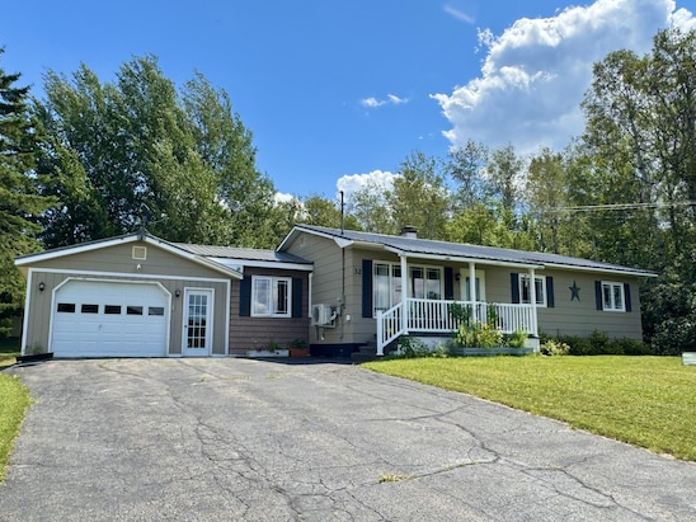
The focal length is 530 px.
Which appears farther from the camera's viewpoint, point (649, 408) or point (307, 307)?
point (307, 307)

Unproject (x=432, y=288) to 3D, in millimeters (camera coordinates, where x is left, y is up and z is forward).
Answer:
(-2627, -878, 16669)

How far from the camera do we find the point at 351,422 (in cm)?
625

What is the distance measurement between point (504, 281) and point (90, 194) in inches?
845

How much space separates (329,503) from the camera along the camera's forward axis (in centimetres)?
376

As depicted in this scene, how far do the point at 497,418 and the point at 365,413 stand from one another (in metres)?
1.65

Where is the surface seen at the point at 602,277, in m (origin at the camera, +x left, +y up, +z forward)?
(-9.62, -0.63, 20.41)

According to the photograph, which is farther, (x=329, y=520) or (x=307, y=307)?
(x=307, y=307)

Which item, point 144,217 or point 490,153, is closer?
point 144,217

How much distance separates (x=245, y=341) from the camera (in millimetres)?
15720

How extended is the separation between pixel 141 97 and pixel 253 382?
90.0 feet

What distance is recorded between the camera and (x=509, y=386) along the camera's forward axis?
342 inches

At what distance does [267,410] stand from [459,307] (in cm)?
928

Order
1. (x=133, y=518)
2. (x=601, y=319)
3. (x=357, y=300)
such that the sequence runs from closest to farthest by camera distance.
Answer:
(x=133, y=518)
(x=357, y=300)
(x=601, y=319)

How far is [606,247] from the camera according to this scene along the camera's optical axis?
96.0 feet

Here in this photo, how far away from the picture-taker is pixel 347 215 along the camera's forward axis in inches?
1531

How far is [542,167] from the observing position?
3472cm

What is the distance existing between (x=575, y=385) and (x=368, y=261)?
300 inches

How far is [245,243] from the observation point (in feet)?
99.9

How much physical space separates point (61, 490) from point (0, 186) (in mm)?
19613

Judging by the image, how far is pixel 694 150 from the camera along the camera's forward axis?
23599 millimetres

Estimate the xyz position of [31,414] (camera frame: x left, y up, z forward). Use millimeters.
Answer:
(3966, -1923, 6488)

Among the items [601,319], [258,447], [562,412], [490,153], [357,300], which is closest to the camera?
[258,447]
